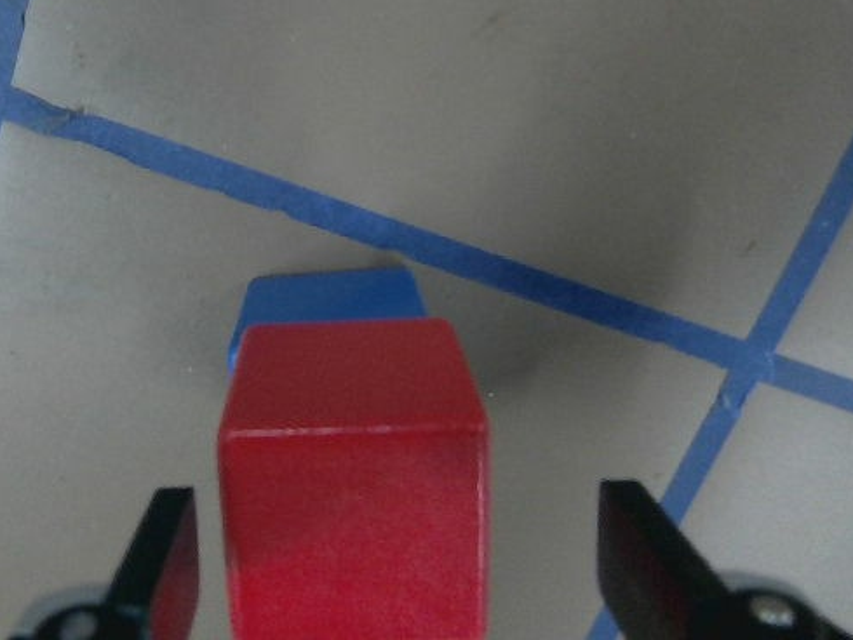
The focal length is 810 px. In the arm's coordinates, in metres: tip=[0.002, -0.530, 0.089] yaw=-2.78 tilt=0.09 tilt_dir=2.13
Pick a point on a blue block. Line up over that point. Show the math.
Blue block: at (362, 293)
Spot straight below the gripper: (393, 513)
Error right in the image ≈ -0.003 m
Error up in the image ≈ 0.027 m
Image right, in the arm's axes = (cos(yaw), sin(yaw)) = (cos(-2.78), sin(-2.78)) = (-0.935, -0.354)
Image up, in the arm's axes = (-sin(yaw), cos(yaw)) = (0.354, -0.935)
Move = error right * image right + error up * image up = -0.003 * (-0.935, -0.354) + 0.027 * (0.354, -0.935) = (0.012, -0.024) m
Goal = tip + move = (0.002, -0.530) + (0.012, -0.024) = (0.014, -0.554) m
Length of the move = sqrt(0.012^2 + (-0.024)^2) = 0.027 m
Already lined up (within 0.02 m)? 0.027 >= 0.02, so no
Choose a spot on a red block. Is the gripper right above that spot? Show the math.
Red block: at (355, 435)
Spot straight below the gripper: (393, 513)
Error right in the image ≈ -0.008 m
Error up in the image ≈ 0.024 m
Image right, in the arm's axes = (cos(yaw), sin(yaw)) = (cos(-2.78), sin(-2.78)) = (-0.935, -0.354)
Image up, in the arm's axes = (-sin(yaw), cos(yaw)) = (0.354, -0.935)
Move = error right * image right + error up * image up = -0.008 * (-0.935, -0.354) + 0.024 * (0.354, -0.935) = (0.016, -0.020) m
Goal = tip + move = (0.002, -0.530) + (0.016, -0.020) = (0.018, -0.550) m
Length of the move = sqrt(0.016^2 + (-0.020)^2) = 0.026 m
Lined up (within 0.02 m)? 0.026 >= 0.02, so no
